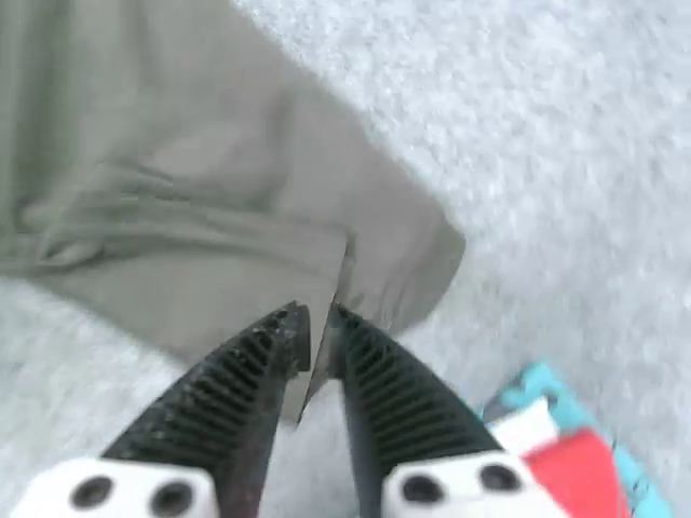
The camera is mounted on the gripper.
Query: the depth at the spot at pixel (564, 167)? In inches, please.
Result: 9.4 inches.
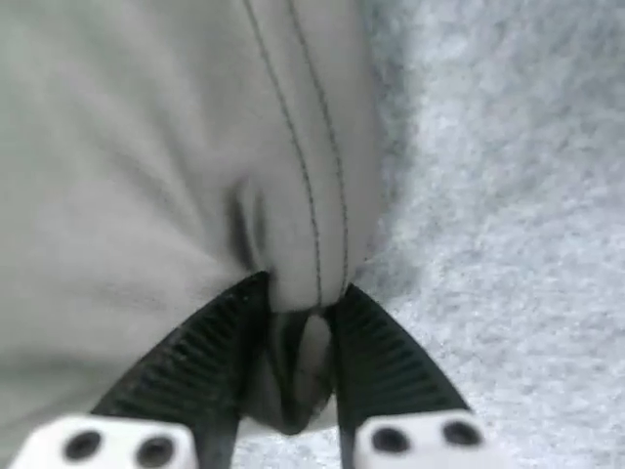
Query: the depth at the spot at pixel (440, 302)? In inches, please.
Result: 5.2 inches.
